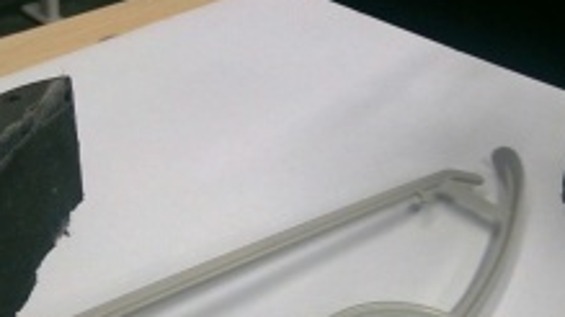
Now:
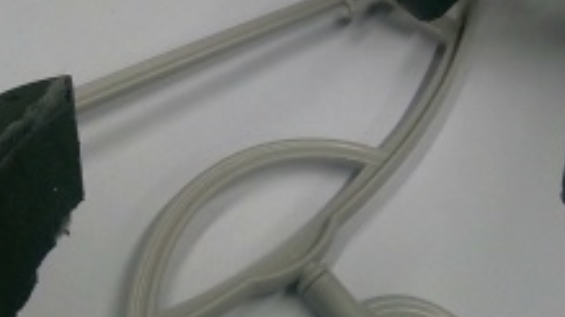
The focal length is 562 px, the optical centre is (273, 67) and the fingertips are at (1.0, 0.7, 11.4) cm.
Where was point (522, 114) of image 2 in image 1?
out of view
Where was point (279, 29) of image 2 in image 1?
[364, 215]
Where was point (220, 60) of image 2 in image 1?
[318, 239]
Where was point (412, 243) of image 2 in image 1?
out of view
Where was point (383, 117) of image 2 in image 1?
[452, 287]
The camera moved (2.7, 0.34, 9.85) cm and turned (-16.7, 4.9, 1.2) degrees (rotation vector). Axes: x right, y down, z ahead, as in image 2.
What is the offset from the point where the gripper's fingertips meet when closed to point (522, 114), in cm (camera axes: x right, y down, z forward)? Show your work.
Same point in image 1: out of view, so can't triangulate
Depth ≈ 28.3 cm
Right of the camera = (x - centre x) × depth / focal length = (522 - 273) × 28.3 / 562 = 12.5 cm
Down from the camera = (y - centre y) × depth / focal length = (114 - 67) × 28.3 / 562 = 2.4 cm
From the fingertips = (right, down, depth) - fingertips = (12.5, 2.4, 28.3) - (1.0, 0.7, 11.4) = (11.5, 1.7, 16.9) cm
Would the fingertips close on that exact spot? no
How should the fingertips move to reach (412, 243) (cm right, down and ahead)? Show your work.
Same point in image 1: out of view, so can't triangulate
Depth ≈ 22.3 cm
Right of the camera = (x - centre x) × depth / focal length = (412 - 273) × 22.3 / 562 = 5.5 cm
Down from the camera = (y - centre y) × depth / focal length = (243 - 67) × 22.3 / 562 = 7.0 cm
From the fingertips = (right, down, depth) - fingertips = (5.5, 7.0, 22.3) - (1.0, 0.7, 11.4) = (4.5, 6.3, 10.9) cm
Would the fingertips close on that exact spot? no
